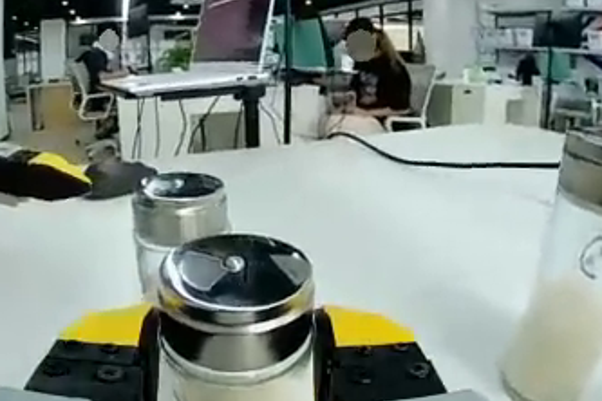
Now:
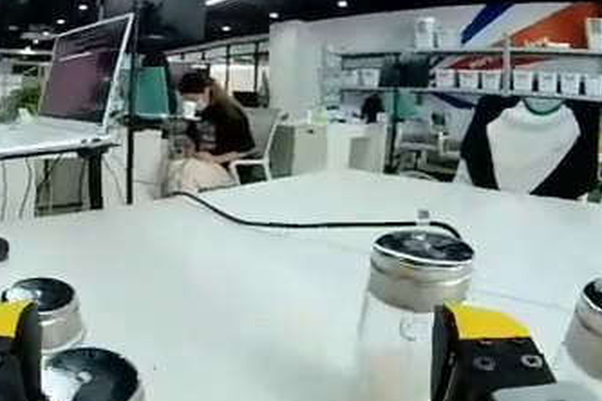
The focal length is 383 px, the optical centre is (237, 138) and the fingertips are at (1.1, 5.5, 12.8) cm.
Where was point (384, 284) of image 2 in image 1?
[577, 174]
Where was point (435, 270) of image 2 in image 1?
out of view
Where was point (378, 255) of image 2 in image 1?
[573, 140]
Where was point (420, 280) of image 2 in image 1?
out of view
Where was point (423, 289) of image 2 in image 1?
out of view
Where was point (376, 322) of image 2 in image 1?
[562, 238]
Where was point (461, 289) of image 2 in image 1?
out of view
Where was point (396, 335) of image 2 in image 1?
[575, 270]
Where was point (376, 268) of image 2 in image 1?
[571, 154]
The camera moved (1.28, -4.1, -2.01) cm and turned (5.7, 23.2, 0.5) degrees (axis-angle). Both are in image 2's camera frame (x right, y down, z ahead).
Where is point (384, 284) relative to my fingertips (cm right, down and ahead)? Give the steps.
Match in image 1: (577, 174)
Lens distortion: too large to triangulate
Depth by eye ~ 15.6 cm
Right of the camera ~ 6.7 cm
Down from the camera ~ 6.6 cm
From the fingertips = (right, down, depth) - fingertips = (6.7, 6.6, 15.6) - (1.1, 5.5, 12.8) = (5.6, 1.1, 2.8) cm
Between the fingers? no
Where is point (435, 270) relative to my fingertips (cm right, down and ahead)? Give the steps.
Match in image 1: out of view, so can't triangulate
Depth by eye ~ 14.1 cm
Right of the camera ~ 8.5 cm
Down from the camera ~ 5.6 cm
From the fingertips = (right, down, depth) - fingertips = (8.5, 5.6, 14.1) - (1.1, 5.5, 12.8) = (7.4, 0.1, 1.3) cm
Between the fingers? no
